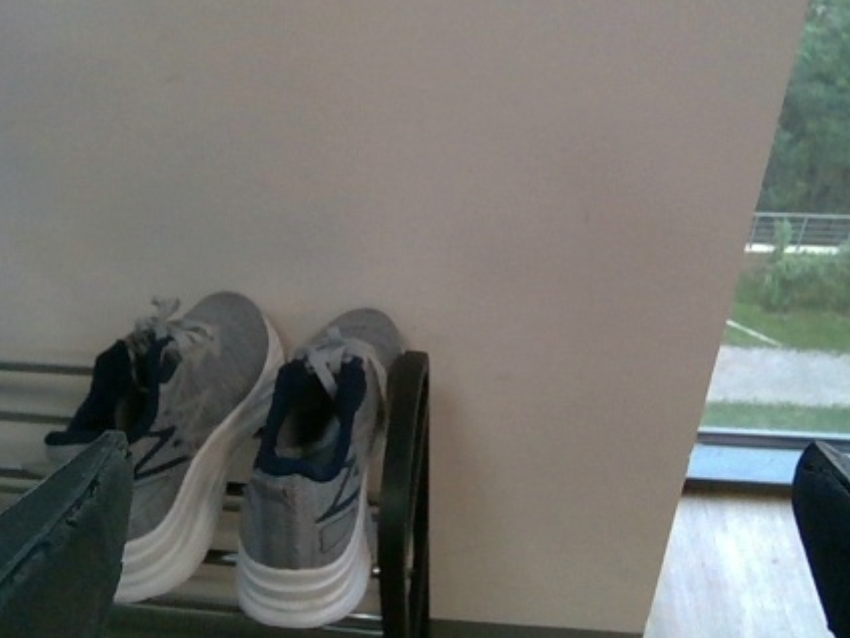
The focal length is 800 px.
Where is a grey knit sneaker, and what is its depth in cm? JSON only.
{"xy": [303, 528], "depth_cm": 49.1}
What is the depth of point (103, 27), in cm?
56.8
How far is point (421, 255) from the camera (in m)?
0.623
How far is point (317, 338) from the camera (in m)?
0.623
